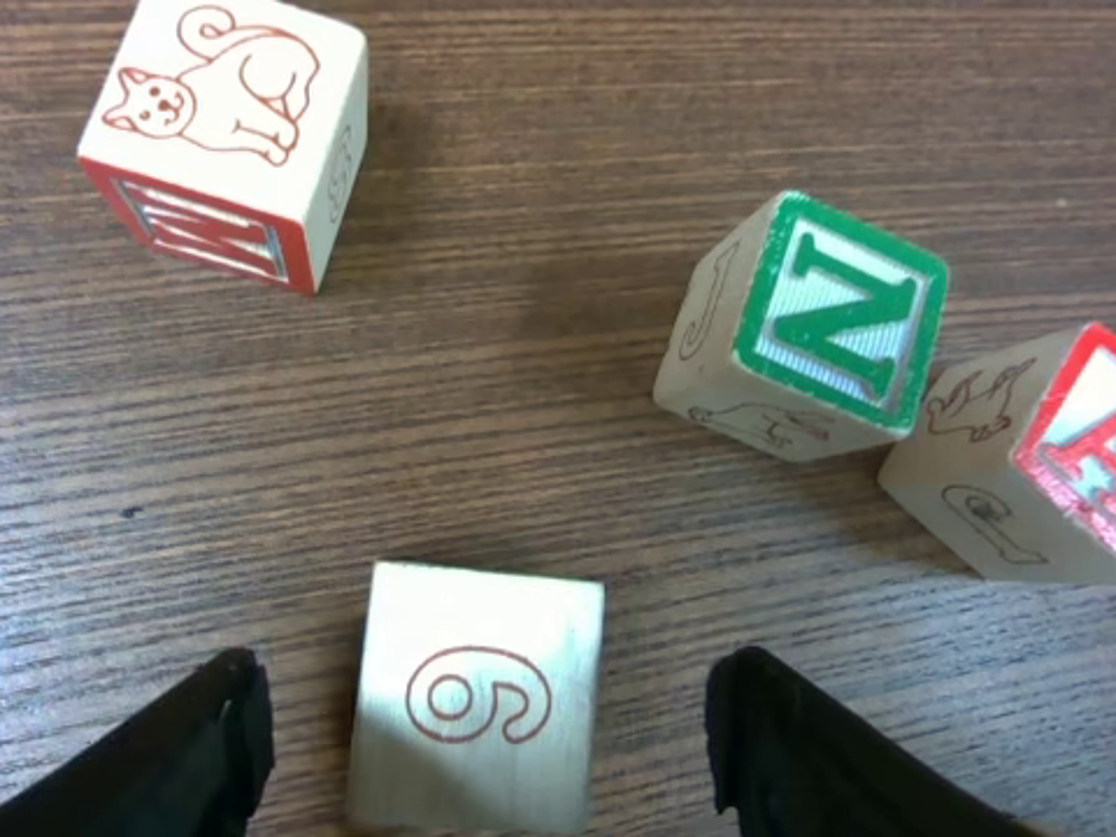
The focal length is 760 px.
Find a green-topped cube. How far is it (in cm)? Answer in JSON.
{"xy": [807, 324], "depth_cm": 11.0}
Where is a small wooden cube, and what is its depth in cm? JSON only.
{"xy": [1054, 466], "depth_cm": 11.1}
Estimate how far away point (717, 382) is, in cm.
11.5
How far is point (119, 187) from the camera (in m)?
0.10
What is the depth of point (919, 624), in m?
0.14
